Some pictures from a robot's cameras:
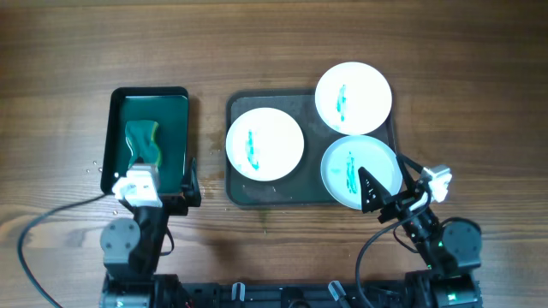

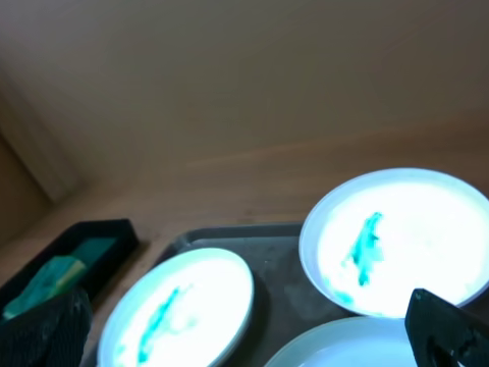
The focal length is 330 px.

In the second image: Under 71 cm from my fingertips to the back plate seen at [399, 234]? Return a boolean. true
